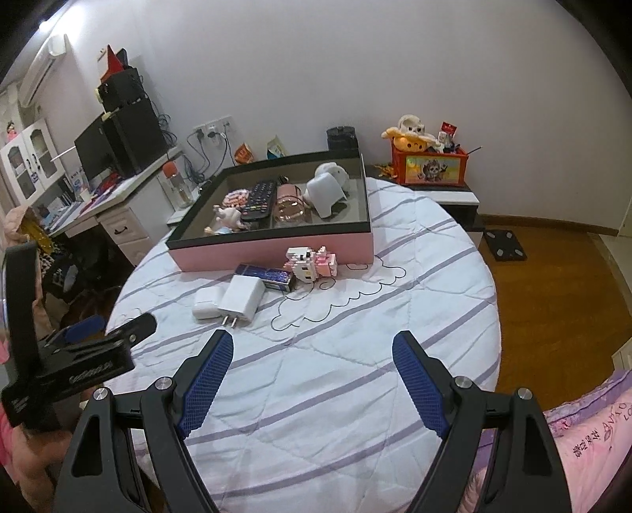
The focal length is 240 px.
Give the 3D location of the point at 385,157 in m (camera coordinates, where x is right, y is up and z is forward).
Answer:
(0.373, 0.570, 1.097)

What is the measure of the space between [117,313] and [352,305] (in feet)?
1.194

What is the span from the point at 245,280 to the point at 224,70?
3.830 feet

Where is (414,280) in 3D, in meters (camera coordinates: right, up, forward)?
(0.113, -0.011, 0.251)

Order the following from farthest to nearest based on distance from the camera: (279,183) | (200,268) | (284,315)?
(279,183), (200,268), (284,315)

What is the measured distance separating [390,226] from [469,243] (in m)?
0.114

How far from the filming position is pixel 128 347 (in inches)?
4.57

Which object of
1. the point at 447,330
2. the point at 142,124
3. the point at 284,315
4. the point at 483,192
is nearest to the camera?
the point at 447,330

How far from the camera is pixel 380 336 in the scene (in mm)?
216

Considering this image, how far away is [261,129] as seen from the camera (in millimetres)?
1059

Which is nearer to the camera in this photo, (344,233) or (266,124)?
(344,233)

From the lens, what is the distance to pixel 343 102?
921mm

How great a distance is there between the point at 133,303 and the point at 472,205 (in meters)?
1.144

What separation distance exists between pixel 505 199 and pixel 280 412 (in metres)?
1.633

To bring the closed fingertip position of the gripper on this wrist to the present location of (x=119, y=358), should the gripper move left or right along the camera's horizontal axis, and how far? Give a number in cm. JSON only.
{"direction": "left", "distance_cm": 12.2}

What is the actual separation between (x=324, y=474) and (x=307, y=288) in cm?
19.3

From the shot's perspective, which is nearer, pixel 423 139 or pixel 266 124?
pixel 423 139

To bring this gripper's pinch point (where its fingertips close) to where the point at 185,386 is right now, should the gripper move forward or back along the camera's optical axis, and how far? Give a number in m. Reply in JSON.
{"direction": "back", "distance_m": 0.059}

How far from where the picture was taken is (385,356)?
0.659ft

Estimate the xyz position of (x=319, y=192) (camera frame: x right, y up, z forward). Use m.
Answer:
(0.012, 0.109, 0.330)

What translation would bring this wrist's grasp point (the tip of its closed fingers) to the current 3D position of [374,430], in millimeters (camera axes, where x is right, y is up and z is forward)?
(49, -90, 29)

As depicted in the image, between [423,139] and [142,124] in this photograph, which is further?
[142,124]

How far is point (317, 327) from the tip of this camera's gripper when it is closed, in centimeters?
11.0

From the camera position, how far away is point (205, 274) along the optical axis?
32.1 centimetres

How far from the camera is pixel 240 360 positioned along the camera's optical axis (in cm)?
22.5

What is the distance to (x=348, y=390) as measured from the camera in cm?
18.7

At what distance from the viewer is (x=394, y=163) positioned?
101.4cm
